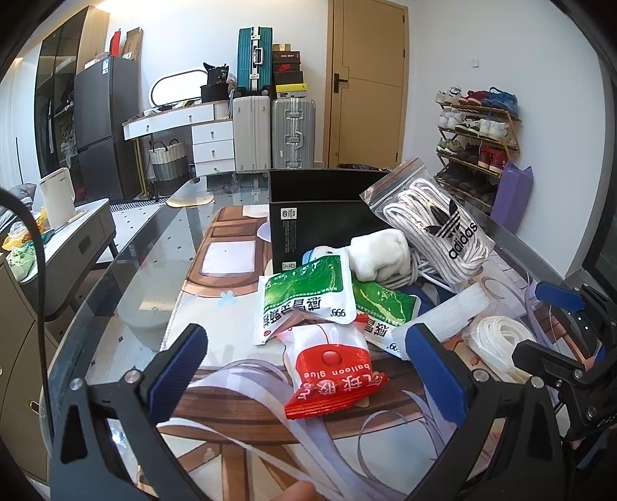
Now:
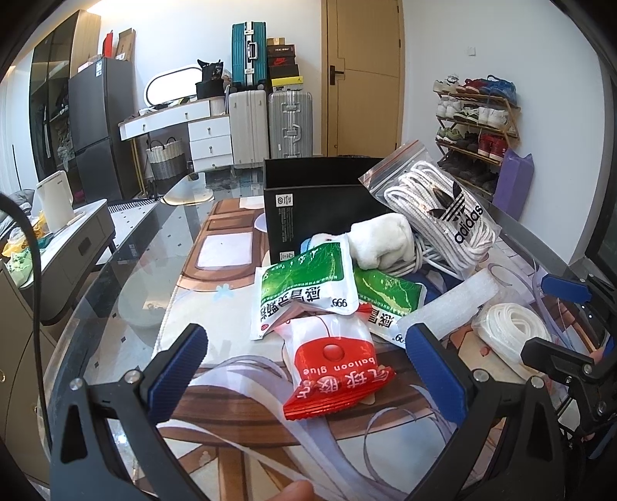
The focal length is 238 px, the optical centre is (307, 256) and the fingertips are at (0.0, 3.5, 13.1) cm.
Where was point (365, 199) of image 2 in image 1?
[365, 214]
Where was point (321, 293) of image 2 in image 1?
[322, 303]
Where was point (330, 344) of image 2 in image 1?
[329, 350]
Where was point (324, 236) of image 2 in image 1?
[325, 249]
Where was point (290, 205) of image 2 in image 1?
[294, 218]
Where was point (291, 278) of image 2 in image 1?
[293, 288]
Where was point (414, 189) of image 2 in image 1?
[412, 206]
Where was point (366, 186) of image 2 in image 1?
[367, 202]
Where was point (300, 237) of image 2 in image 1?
[303, 249]
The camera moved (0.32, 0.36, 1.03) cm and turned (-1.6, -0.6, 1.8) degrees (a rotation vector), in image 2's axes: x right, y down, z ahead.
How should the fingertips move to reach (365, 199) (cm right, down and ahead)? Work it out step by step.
Match in image 1: (365, 214)
Lens distortion: small
With the camera's turn undone = (365, 214) rotated by (1.6, 0.6, -1.8) degrees = (367, 205)
Parallax in y = 205 − 199 = 6 px, too small to triangulate
Estimated depth ≈ 18.7 cm
Right of the camera ≈ 4.8 cm
Down from the camera ≈ -4.7 cm
Offset = (right, down, depth) − fingertips = (4.8, -4.7, 18.7) − (0.0, 3.5, 13.1) = (4.8, -8.2, 5.6) cm
Between the fingers? no
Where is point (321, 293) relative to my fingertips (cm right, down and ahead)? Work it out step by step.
Match in image 1: (322, 303)
Lens distortion: small
With the camera's turn undone = (322, 303) rotated by (1.6, 0.6, -1.8) degrees = (326, 296)
Parallax in x = 326 − 321 = 5 px, too small to triangulate
Estimated depth ≈ 13.9 cm
Right of the camera = (x − centre x) × depth / focal length = (321 − 307) × 13.9 / 238 = 0.8 cm
Down from the camera = (y − centre y) × depth / focal length = (293 − 256) × 13.9 / 238 = 2.2 cm
Offset = (right, down, depth) − fingertips = (0.8, 2.2, 13.9) − (0.0, 3.5, 13.1) = (0.8, -1.3, 0.8) cm
Between the fingers? maybe
